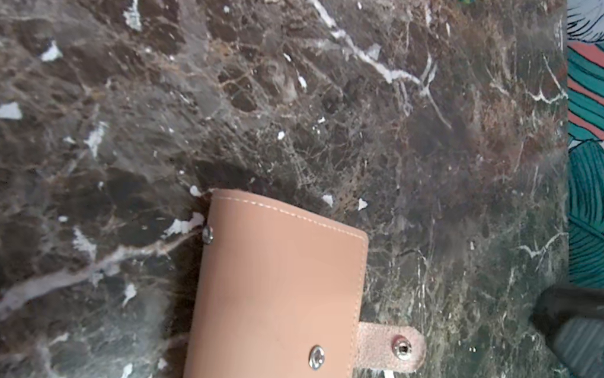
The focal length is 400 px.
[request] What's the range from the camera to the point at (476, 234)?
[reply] It's 330 millimetres away.
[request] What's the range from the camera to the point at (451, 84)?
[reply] It's 307 millimetres away.
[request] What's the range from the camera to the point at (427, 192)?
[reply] It's 274 millimetres away.
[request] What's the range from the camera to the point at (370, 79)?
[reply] It's 233 millimetres away.
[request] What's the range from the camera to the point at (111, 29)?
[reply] It's 133 millimetres away.
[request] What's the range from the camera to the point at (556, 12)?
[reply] It's 533 millimetres away.
